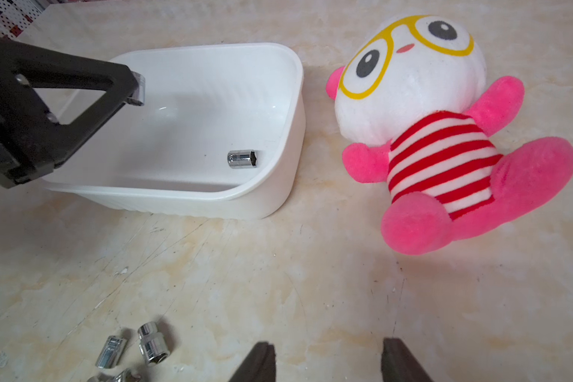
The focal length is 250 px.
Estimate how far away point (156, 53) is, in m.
0.270
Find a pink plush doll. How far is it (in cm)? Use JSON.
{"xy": [418, 116], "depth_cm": 17.6}
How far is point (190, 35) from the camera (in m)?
0.405
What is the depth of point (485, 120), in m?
0.181
